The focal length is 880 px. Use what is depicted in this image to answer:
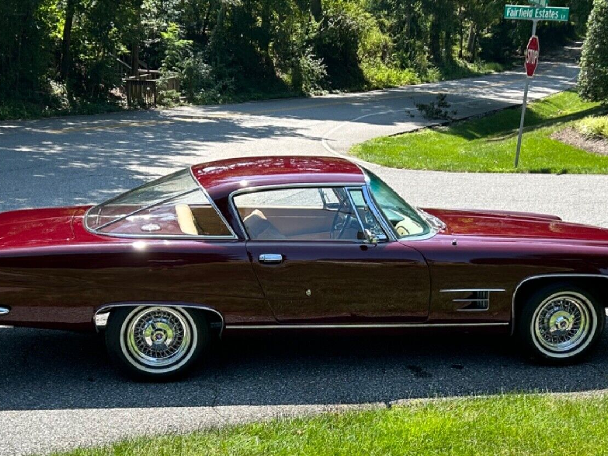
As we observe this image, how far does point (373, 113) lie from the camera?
93.3 ft

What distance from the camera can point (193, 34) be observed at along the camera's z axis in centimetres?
3675

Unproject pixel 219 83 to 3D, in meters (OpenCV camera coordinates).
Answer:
(-3.06, -5.21, 31.76)

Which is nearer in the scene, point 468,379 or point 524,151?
point 468,379

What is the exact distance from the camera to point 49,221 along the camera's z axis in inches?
241

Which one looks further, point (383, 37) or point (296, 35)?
point (383, 37)

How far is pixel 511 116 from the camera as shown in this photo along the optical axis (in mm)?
29787

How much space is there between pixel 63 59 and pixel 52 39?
71 cm

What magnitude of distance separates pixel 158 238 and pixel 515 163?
1166cm

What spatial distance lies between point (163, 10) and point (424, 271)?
3042 cm

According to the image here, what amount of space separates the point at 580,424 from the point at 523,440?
0.44 m

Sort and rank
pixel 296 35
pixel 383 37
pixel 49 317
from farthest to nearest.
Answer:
1. pixel 383 37
2. pixel 296 35
3. pixel 49 317

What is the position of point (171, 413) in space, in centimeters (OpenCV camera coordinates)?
(-77, 107, 510)

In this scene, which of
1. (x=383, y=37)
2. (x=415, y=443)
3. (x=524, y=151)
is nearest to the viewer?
(x=415, y=443)

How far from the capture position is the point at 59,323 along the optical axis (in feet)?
18.0

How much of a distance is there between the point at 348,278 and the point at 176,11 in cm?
3078

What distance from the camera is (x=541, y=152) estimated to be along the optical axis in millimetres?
18173

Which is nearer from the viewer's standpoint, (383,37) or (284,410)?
(284,410)

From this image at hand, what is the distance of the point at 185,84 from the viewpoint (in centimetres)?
3065

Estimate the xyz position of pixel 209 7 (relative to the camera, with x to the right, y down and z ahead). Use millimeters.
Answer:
(-3874, -9028, 36052)

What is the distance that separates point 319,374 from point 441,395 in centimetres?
83

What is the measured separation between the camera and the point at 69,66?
85.4ft

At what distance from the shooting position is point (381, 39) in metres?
46.1
